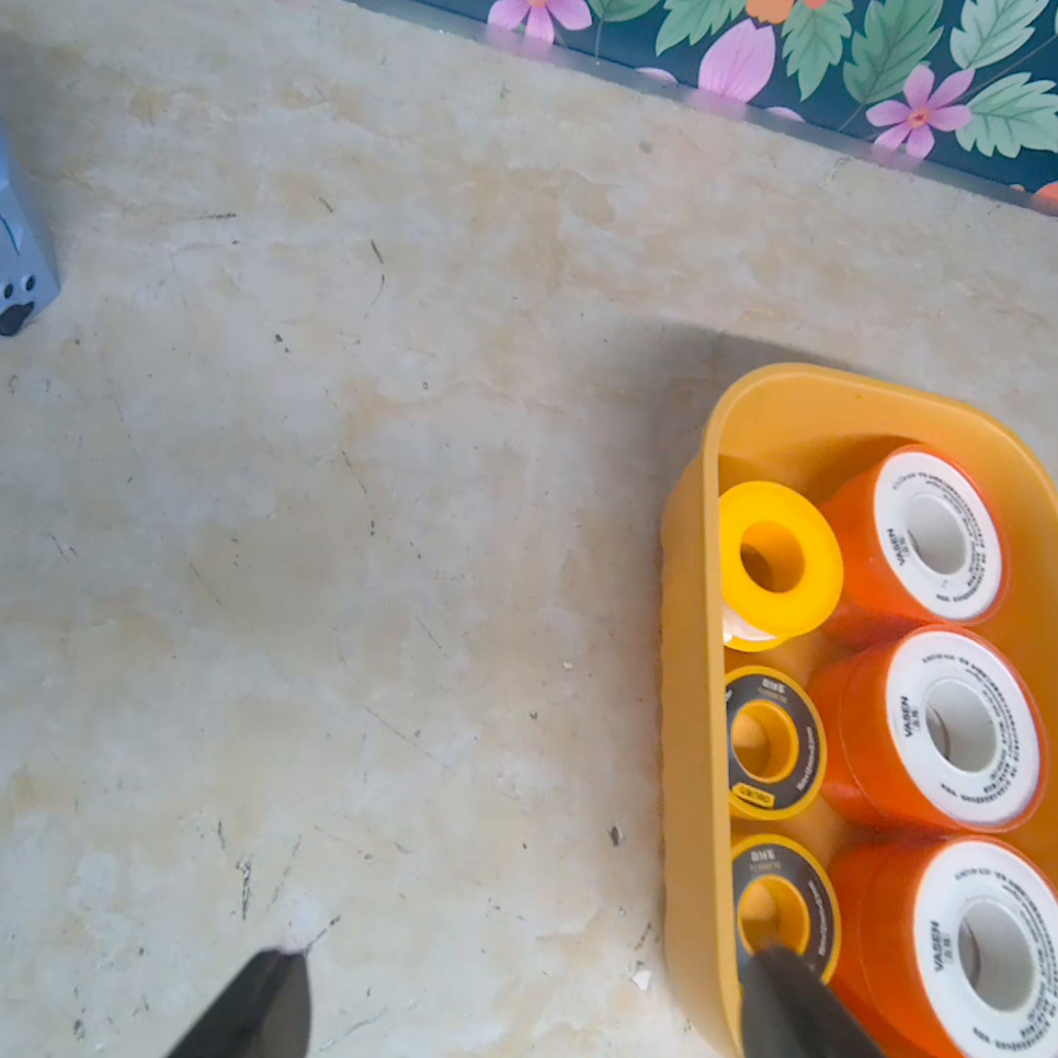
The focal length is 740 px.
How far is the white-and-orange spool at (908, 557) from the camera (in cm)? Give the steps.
Physical span ≈ 6.4 cm
Endpoints: (888, 455), (922, 622)
Span in the image = √((922 - 888)² + (622 - 455)²) = 170 px
Depth = focal length · physical span / span in the image = 740 · 6.4 / 170 = 27.9 cm
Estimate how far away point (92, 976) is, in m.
0.221
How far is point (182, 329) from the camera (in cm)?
29.2
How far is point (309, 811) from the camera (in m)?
0.251
